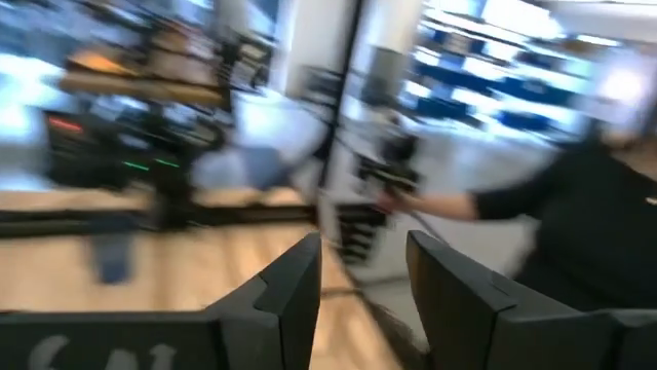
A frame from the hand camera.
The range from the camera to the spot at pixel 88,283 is 59.9 cm.
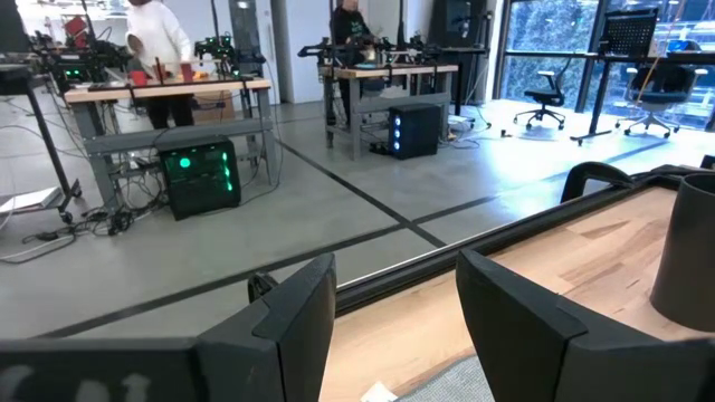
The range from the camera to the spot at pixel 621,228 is 51.5 cm.
